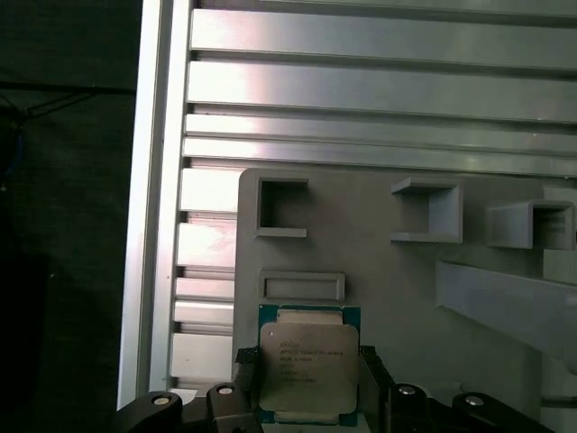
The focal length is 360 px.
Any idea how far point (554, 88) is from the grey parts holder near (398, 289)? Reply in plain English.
Straight-line distance, point (554, 88) to the grey parts holder near (398, 289): 18.9 cm.
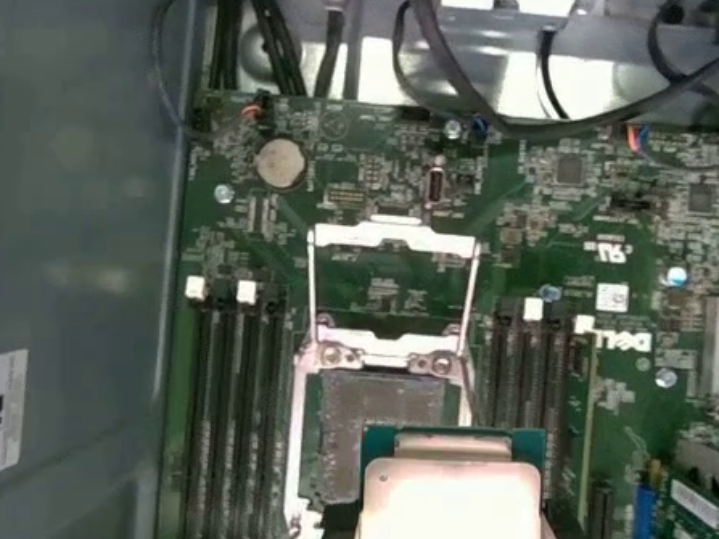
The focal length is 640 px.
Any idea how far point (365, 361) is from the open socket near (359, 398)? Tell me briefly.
Straight-line distance, point (365, 361) to the open socket near (359, 398): 1.6 cm.
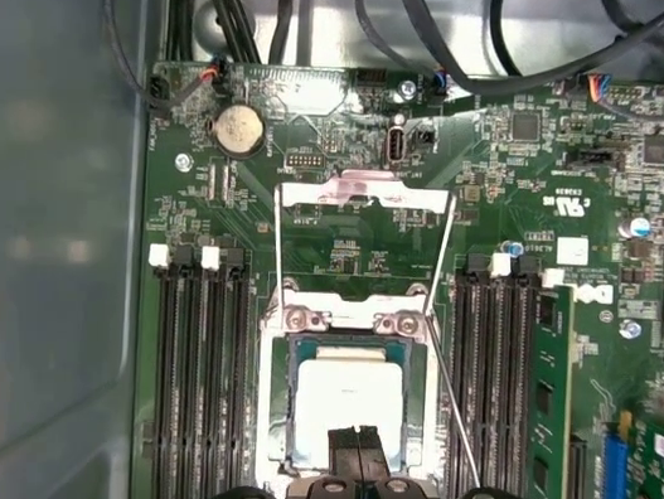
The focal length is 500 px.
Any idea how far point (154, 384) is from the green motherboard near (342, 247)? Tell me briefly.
Straight-line distance, point (154, 384) to the green motherboard near (342, 247): 9.8 cm.
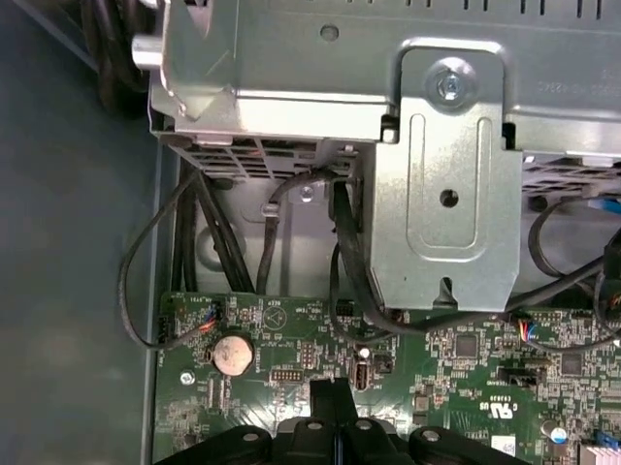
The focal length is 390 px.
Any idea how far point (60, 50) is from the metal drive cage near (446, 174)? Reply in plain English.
Straight-line distance, point (60, 50) to the metal drive cage near (446, 174): 12.6 cm.
